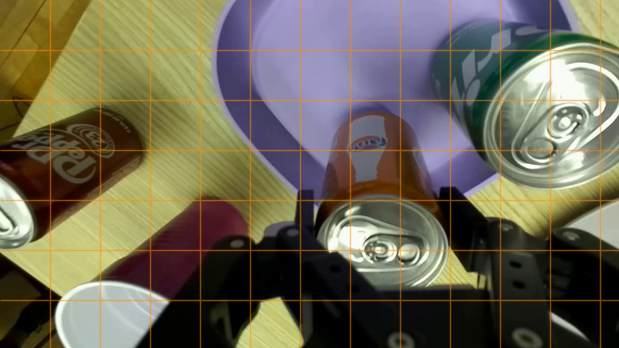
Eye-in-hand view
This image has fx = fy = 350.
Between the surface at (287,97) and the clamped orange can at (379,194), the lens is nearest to the clamped orange can at (379,194).
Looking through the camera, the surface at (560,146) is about 0.13 meters away.
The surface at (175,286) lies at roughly 0.19 meters from the camera.
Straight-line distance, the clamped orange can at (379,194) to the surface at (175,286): 0.13 meters.
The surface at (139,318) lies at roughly 0.24 meters from the camera.
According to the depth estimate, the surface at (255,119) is 0.24 meters from the camera.
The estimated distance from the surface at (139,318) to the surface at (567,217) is 0.31 meters.
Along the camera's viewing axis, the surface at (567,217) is 0.25 meters out.
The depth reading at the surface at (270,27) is 0.23 meters.
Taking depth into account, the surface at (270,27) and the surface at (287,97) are 0.05 meters apart.
